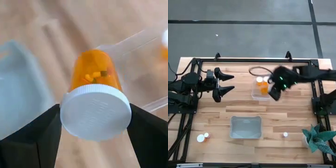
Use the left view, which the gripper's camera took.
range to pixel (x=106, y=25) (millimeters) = 357
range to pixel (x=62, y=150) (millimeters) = 337
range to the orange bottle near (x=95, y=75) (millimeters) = 103
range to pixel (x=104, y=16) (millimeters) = 362
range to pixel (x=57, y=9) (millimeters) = 403
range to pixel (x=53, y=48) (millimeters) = 387
